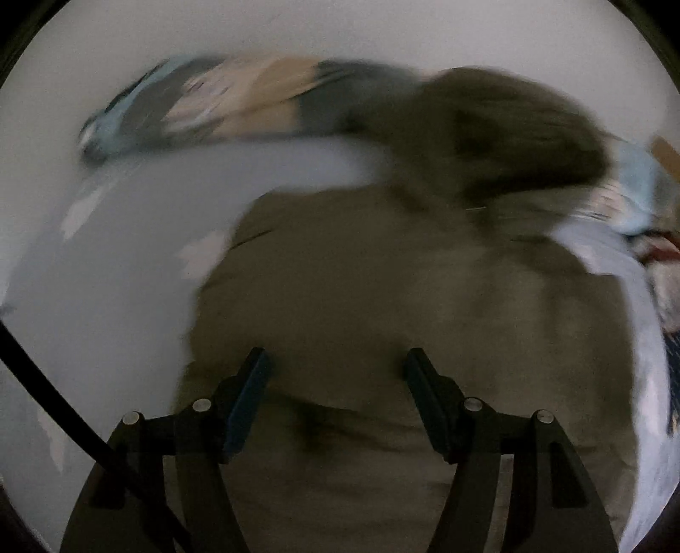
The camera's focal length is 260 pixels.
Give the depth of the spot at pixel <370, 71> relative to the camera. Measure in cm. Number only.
34.7
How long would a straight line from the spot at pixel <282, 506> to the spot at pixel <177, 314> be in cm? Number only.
19.4
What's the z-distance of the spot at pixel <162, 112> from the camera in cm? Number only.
36.8
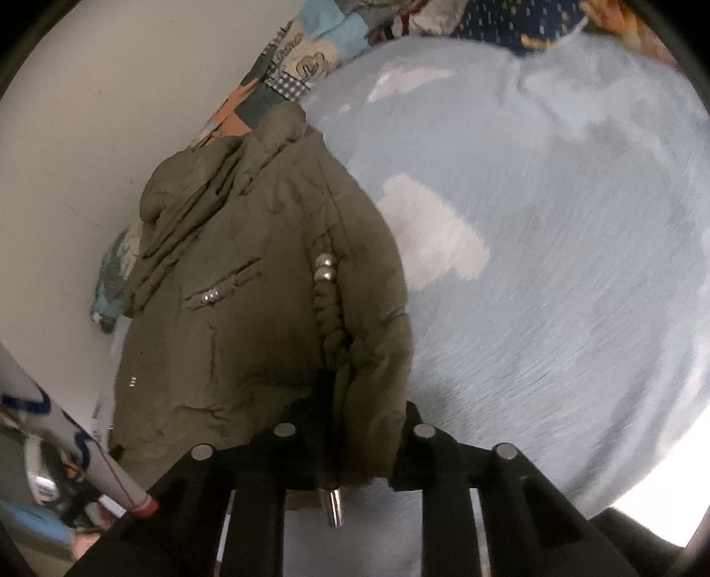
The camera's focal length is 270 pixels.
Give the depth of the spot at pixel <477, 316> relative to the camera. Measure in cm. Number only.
11.8
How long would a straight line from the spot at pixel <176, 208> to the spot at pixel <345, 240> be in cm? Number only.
30.2
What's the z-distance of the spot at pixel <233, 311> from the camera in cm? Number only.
17.5
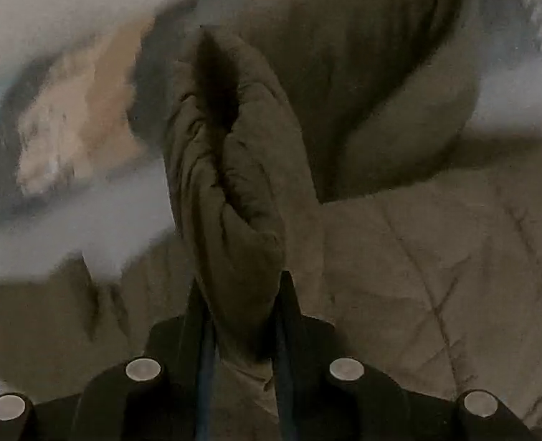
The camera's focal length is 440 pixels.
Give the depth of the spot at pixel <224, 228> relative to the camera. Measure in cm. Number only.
9.7
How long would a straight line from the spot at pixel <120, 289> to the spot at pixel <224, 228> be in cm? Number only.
40.1
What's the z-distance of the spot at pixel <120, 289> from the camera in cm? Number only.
46.0
